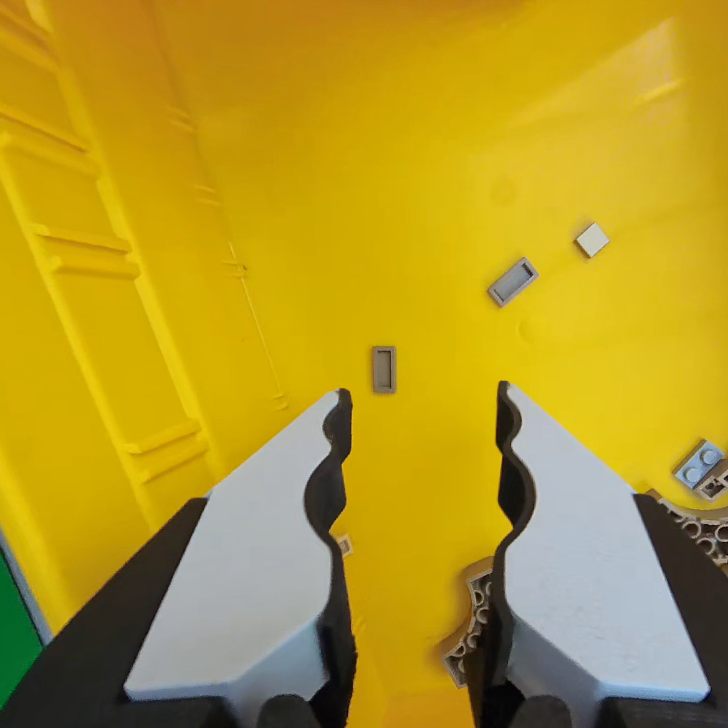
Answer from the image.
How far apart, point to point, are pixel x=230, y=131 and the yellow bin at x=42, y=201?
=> ~3 inches
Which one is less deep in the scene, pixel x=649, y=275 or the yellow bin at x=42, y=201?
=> That's the yellow bin at x=42, y=201.
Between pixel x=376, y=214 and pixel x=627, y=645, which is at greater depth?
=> Pixel x=376, y=214, it's more distant.
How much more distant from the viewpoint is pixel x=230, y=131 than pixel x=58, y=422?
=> Just about 3 inches.
